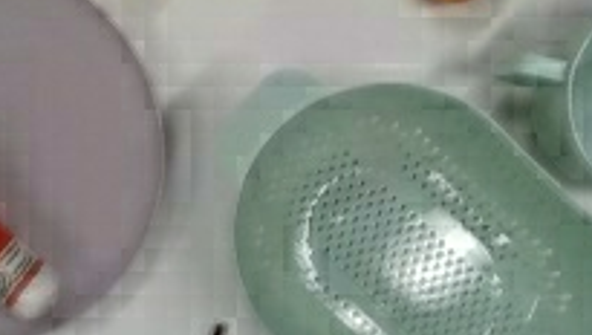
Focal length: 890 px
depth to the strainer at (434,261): 562 millimetres
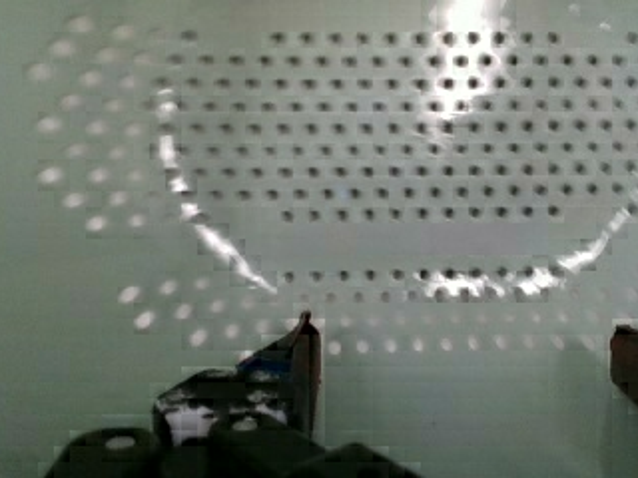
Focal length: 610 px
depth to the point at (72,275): 194 millimetres
